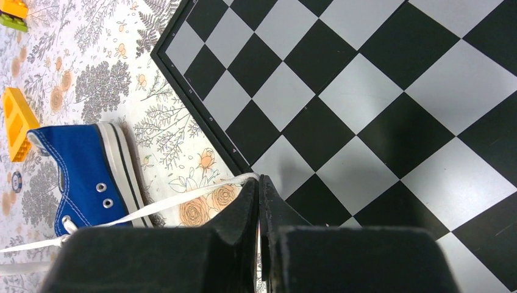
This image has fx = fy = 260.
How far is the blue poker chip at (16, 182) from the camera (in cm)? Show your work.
Actual size ≈ 4.0 cm
Edge pixels: (16, 171), (16, 192)
Size in the image = 192 - 171 = 21 px
Distance = focal length × actual size / size in the image = 260 × 4.0 / 21 = 49.5 cm
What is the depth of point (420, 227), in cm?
14.5
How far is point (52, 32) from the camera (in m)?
0.416
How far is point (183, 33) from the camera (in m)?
0.237
